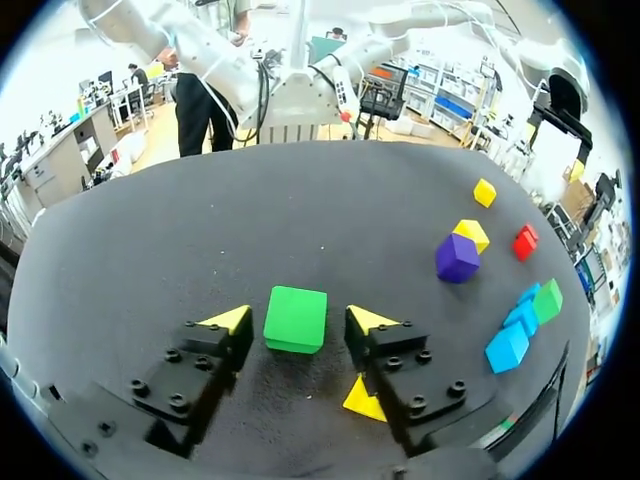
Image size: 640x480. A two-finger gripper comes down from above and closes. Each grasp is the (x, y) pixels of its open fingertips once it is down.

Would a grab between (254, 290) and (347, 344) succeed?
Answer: Yes

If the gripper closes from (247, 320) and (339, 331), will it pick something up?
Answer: Yes

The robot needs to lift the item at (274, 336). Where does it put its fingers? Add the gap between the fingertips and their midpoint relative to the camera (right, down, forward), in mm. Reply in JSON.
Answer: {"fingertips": [[250, 320], [336, 330]], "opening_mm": 52, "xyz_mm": [-7, 56, 117]}

